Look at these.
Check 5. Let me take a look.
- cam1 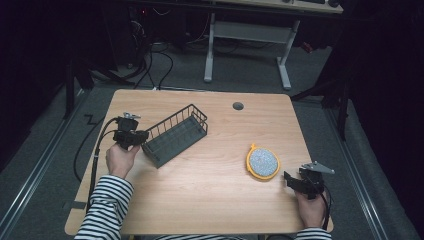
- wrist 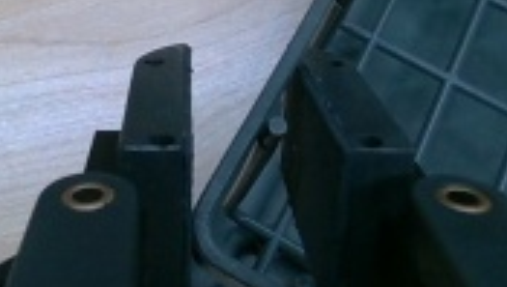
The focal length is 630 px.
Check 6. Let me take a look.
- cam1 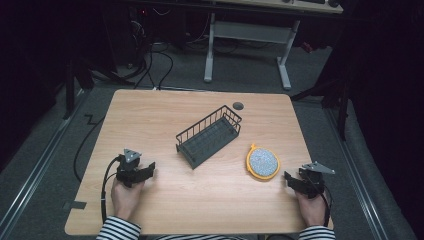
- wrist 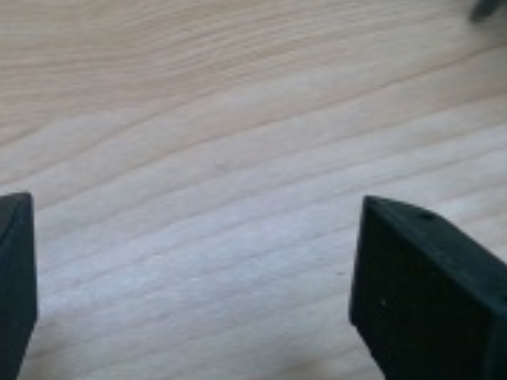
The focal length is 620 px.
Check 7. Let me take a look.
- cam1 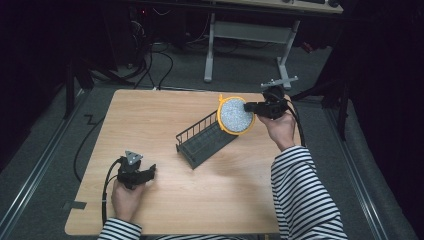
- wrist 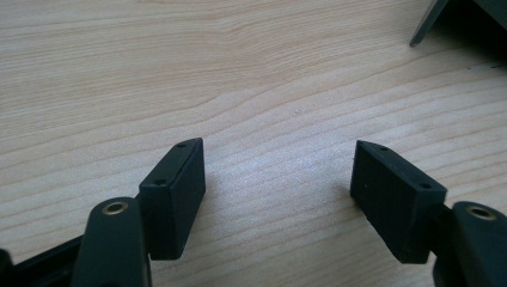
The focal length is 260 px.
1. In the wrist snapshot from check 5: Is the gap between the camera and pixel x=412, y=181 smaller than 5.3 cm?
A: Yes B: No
B: No
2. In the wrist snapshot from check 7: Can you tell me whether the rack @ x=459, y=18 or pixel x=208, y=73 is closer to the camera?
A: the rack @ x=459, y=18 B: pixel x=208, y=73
B: pixel x=208, y=73
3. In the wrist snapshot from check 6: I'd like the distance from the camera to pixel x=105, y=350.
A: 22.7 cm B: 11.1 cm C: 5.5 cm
B: 11.1 cm
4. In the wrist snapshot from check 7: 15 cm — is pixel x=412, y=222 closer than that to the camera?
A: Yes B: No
A: Yes
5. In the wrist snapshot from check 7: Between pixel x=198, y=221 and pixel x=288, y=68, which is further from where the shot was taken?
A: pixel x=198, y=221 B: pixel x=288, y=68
B: pixel x=288, y=68
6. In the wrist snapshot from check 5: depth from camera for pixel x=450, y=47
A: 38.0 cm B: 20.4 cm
B: 20.4 cm
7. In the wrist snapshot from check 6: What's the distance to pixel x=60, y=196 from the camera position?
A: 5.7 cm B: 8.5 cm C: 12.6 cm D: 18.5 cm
C: 12.6 cm
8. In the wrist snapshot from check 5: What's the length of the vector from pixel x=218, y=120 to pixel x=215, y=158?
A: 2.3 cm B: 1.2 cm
B: 1.2 cm
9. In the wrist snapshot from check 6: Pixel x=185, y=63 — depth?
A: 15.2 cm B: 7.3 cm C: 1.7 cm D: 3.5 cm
A: 15.2 cm
